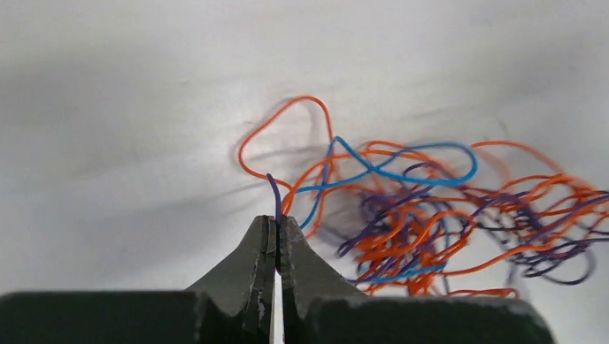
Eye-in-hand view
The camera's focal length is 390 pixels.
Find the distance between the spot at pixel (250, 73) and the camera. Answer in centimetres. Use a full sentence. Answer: Relative to the camera, the spot at pixel (250, 73) sits at a depth of 18.7 centimeters.
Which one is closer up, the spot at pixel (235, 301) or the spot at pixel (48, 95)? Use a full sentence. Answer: Comparing the spot at pixel (235, 301) with the spot at pixel (48, 95), the nearer to the camera is the spot at pixel (235, 301).
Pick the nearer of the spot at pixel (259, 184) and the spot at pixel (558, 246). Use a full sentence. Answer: Comparing the spot at pixel (259, 184) with the spot at pixel (558, 246), the nearer to the camera is the spot at pixel (259, 184).
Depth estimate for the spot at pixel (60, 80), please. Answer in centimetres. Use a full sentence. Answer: In camera coordinates, the spot at pixel (60, 80) has a depth of 15.7 centimeters.
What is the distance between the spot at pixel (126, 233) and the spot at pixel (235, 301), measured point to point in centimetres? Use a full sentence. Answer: Measured point to point, the spot at pixel (126, 233) and the spot at pixel (235, 301) are 12.3 centimeters apart.
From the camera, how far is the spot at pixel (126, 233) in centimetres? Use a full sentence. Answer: From the viewpoint of this photo, the spot at pixel (126, 233) is 17.1 centimeters away.
